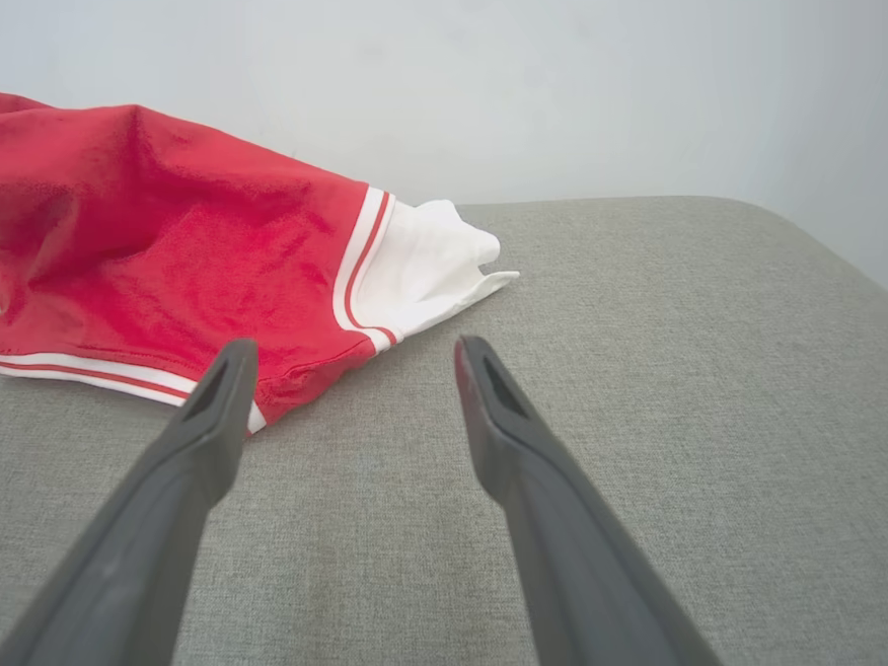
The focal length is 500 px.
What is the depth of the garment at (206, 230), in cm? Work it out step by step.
True span ≈ 14.5 cm
Endpoints: (165, 403), (229, 134)
Span in pixels = √((229 − 165)² + (403 − 134)²) = 277 px
Depth = focal length × true span ÷ span in pixels = 500 × 14.5 ÷ 277 = 26.2 cm
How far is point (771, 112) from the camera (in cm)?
55.2
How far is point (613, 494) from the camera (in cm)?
21.5
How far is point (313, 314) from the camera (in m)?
0.273
